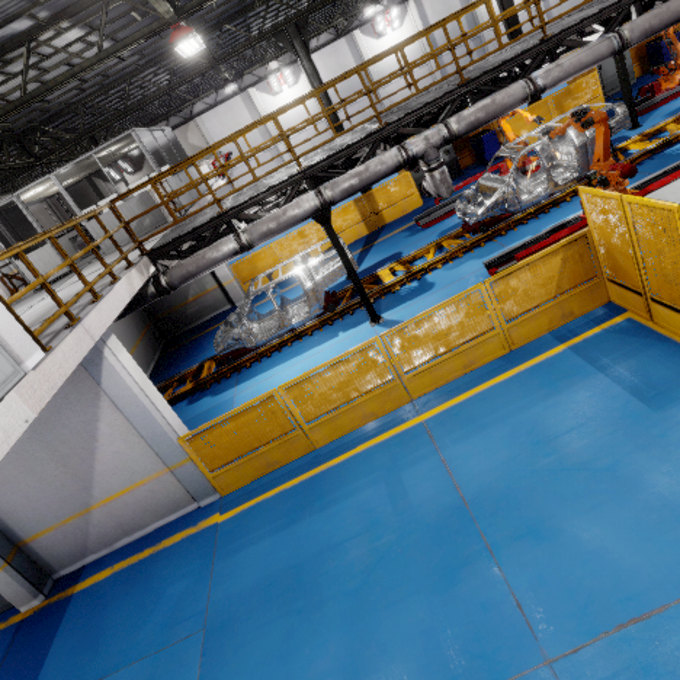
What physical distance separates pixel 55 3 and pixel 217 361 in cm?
949

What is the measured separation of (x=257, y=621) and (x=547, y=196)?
1163cm

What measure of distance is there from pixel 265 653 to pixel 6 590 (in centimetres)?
572

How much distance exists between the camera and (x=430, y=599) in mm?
5692

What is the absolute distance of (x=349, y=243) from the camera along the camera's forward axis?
18460mm

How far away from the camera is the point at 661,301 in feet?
23.0

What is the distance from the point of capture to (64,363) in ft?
19.9

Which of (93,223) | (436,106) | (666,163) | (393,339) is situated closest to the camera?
(393,339)

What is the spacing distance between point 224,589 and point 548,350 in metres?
6.39

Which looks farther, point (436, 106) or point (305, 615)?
point (436, 106)

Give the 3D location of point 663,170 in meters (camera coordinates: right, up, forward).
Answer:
(7.49, 3.96, 10.57)

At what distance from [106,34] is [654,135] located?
1565 cm

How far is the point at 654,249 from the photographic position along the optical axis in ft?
21.4

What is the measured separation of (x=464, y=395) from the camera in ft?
26.8

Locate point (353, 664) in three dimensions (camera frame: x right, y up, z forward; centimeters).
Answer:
(15, -355, 552)

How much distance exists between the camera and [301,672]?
18.8 feet

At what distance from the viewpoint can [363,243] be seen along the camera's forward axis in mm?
17623

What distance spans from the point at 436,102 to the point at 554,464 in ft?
25.1

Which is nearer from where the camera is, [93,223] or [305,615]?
[305,615]

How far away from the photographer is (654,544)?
5068 millimetres

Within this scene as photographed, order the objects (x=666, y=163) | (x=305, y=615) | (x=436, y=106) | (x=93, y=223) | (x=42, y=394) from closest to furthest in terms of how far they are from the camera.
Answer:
(x=42, y=394) < (x=305, y=615) < (x=436, y=106) < (x=666, y=163) < (x=93, y=223)

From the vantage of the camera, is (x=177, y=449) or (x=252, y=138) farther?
(x=252, y=138)

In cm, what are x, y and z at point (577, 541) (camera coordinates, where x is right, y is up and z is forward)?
(263, -220, 544)
